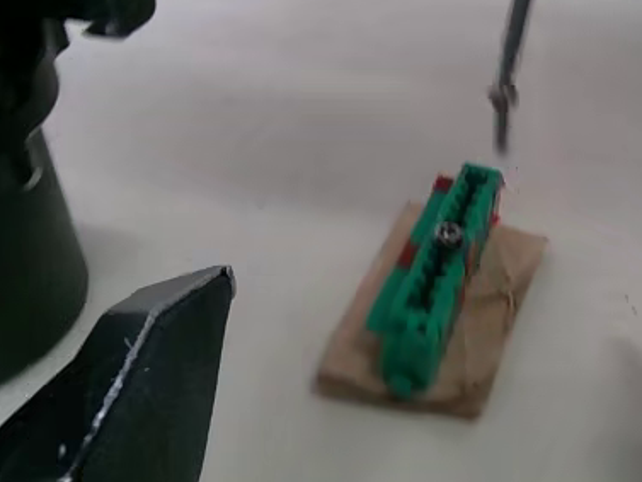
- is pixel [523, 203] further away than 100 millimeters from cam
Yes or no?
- Yes
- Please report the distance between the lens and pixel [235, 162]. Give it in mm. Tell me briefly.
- Approximately 149 millimeters.
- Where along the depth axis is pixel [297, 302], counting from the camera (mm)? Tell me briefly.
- Approximately 117 millimeters.
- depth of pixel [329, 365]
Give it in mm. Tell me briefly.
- Estimated at 103 millimeters.
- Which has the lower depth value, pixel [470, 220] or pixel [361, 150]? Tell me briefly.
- Pixel [470, 220] is nearer the lens.
